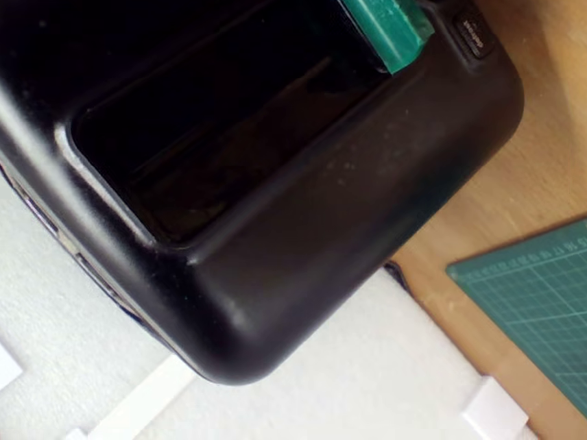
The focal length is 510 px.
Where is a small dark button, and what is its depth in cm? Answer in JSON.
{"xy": [470, 24], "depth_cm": 22.0}
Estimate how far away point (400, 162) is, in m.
0.208
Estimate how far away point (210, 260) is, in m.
0.172
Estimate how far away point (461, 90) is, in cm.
21.8
